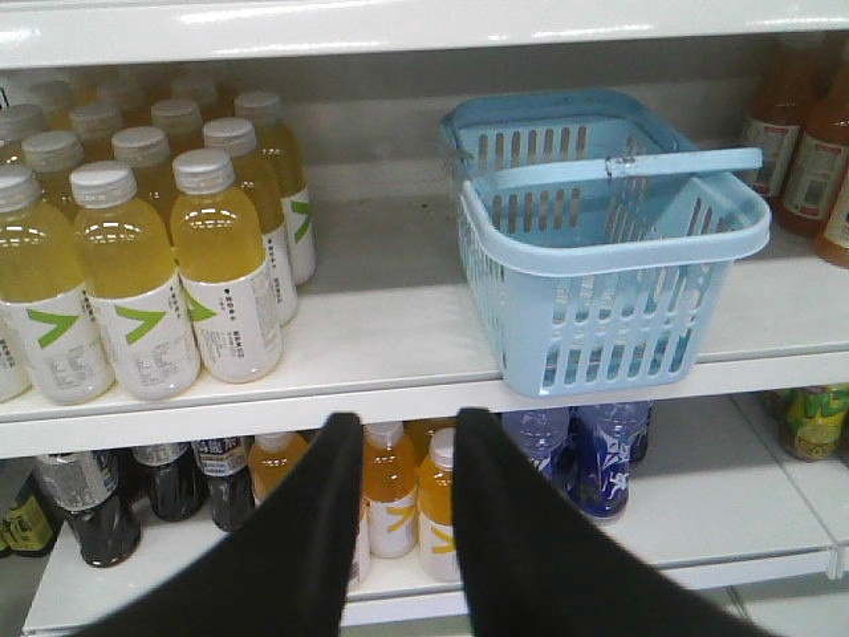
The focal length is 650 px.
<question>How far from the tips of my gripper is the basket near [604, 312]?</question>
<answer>374 millimeters</answer>
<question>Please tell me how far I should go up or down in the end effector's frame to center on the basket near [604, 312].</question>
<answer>down: 114 millimeters</answer>
